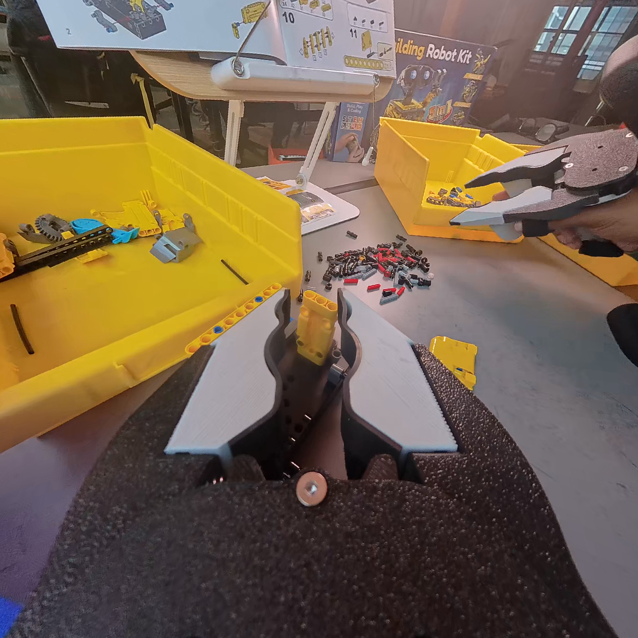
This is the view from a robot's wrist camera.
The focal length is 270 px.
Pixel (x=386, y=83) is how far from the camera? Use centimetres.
36.5
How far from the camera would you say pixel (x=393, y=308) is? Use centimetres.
28.6
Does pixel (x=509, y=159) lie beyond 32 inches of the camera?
No.
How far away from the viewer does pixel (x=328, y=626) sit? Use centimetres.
3.7
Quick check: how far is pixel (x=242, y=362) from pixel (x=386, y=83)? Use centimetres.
45.0
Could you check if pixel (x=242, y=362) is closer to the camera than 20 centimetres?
Yes.
